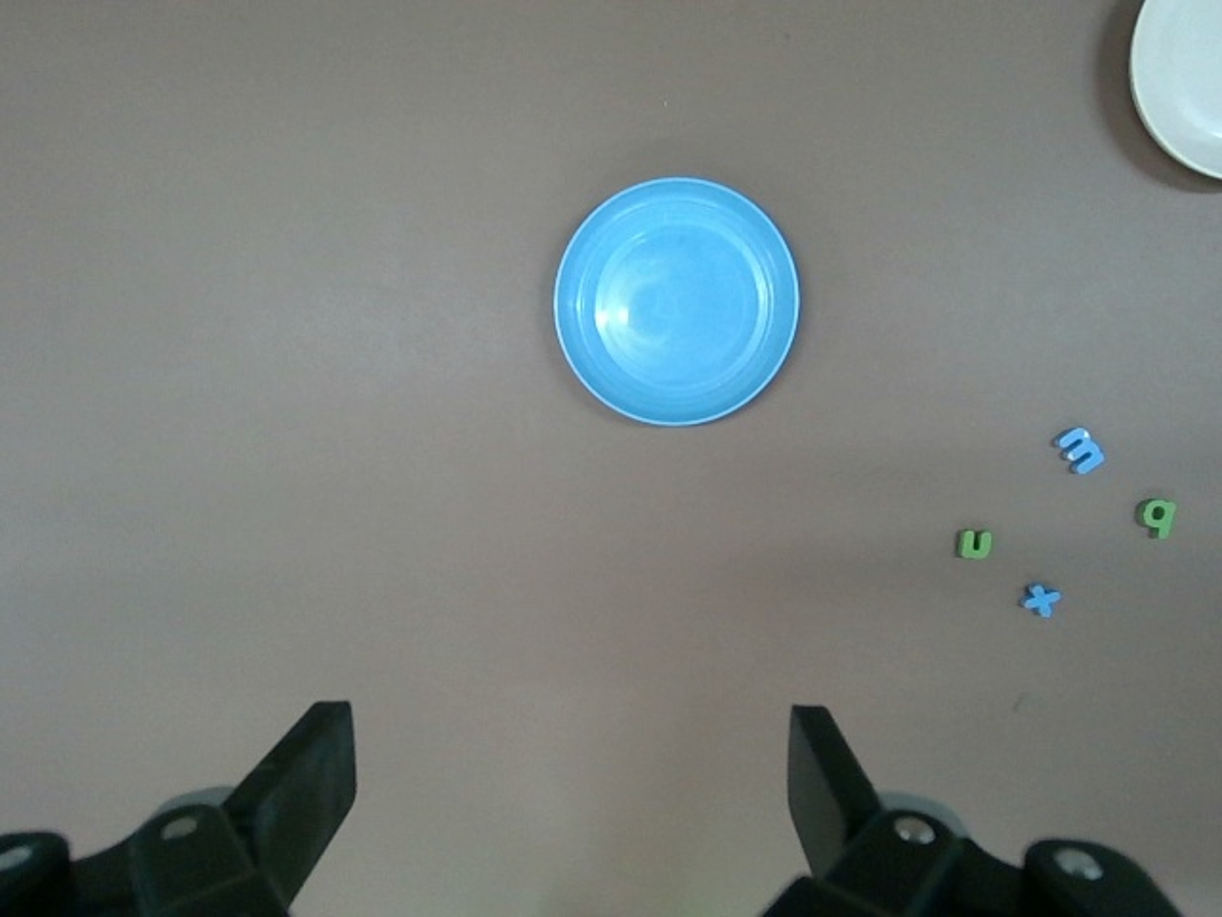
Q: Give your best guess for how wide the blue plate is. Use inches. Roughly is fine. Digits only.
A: 8
